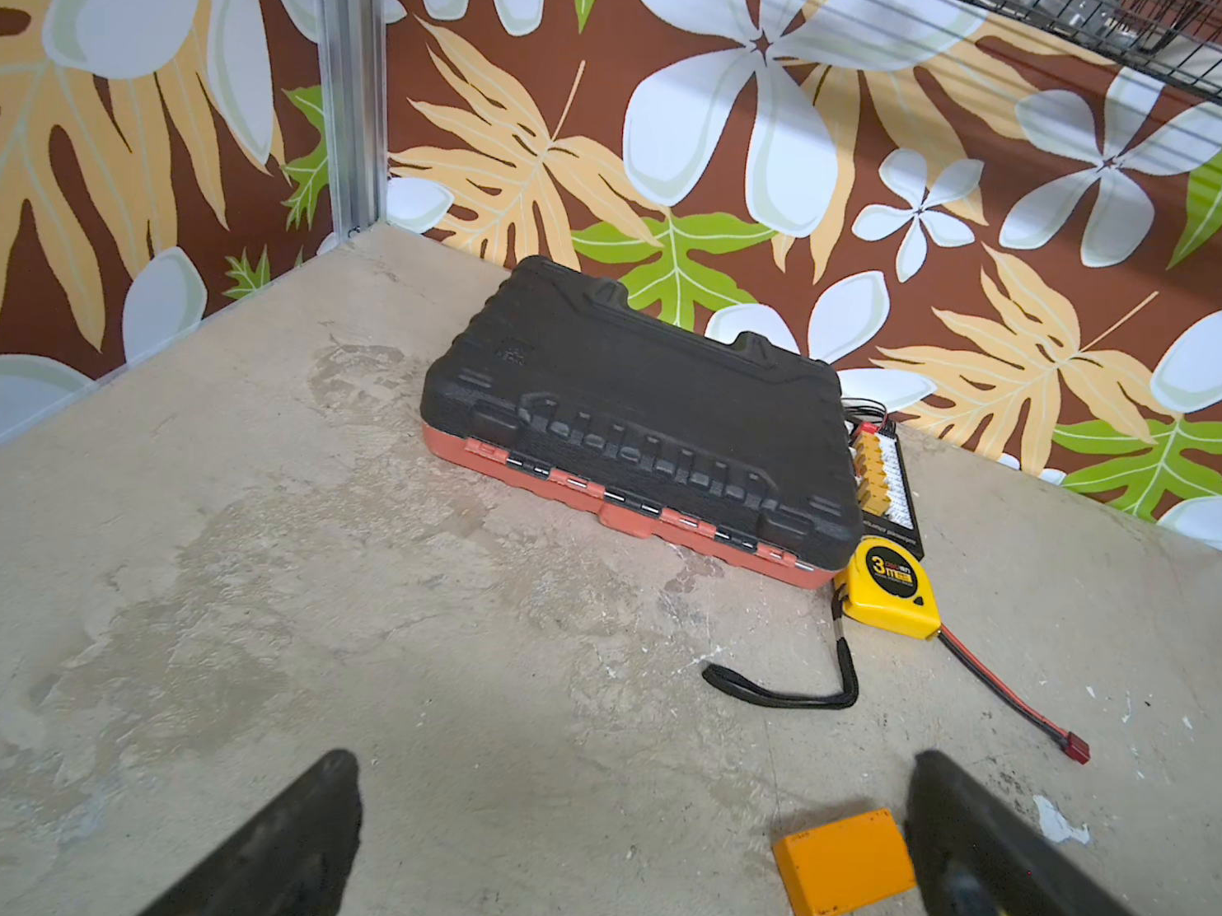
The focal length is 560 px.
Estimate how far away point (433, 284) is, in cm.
47.6
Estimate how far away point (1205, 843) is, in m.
0.31
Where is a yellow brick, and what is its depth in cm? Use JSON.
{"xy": [843, 862], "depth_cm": 23.3}
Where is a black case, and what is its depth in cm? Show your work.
Location: (705, 427)
Edges: (458, 335), (853, 479)
Size in pixels = sqrt((853 - 458)^2 + (479 - 335)^2) = 420 px
Physical size ≈ 25.6 cm
Depth = focal length * physical size / size in pixels = 560 * 25.6 / 420 = 34.1 cm
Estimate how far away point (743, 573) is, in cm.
34.9
